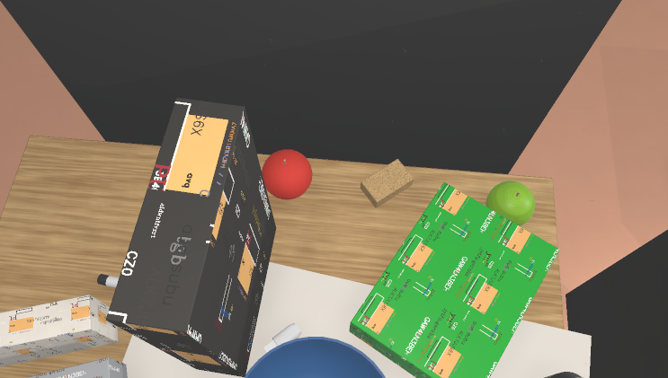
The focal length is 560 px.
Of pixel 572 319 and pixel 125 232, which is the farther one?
pixel 572 319

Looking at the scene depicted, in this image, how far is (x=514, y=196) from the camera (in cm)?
70.4

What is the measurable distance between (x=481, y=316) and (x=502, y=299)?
3.2 cm

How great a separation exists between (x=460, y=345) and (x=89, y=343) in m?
0.428

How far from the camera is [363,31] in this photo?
0.722 meters

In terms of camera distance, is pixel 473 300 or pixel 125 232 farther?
pixel 125 232

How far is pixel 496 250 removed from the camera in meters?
0.668

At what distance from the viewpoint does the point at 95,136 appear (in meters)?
1.504

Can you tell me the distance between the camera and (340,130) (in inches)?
37.57

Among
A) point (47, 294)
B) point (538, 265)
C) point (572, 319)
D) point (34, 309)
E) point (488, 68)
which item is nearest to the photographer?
point (34, 309)

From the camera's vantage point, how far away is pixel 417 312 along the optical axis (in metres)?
0.638

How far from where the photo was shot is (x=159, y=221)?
429mm

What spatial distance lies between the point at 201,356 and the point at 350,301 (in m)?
0.232

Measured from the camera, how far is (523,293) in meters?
0.647

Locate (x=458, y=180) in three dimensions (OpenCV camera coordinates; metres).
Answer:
(0.170, -0.012, 0.774)

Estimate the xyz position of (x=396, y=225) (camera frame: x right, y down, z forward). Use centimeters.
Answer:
(8.2, 4.9, 74.6)

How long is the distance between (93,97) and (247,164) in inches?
21.16

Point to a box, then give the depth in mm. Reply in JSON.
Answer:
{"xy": [200, 242], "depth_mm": 422}
